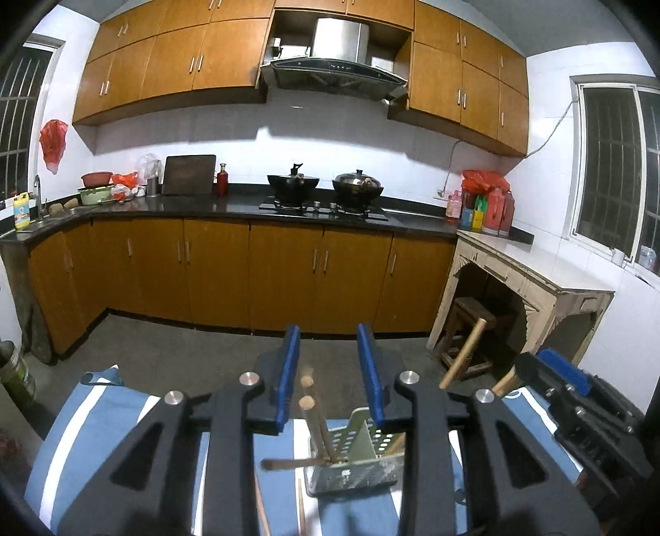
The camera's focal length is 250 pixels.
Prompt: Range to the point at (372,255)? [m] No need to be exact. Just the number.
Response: 1.4

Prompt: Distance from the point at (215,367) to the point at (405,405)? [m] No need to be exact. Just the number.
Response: 1.4

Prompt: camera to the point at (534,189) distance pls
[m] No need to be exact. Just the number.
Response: 1.4

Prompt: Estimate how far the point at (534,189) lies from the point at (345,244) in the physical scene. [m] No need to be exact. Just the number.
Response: 1.6

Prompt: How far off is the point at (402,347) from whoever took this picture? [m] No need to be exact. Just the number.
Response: 1.5

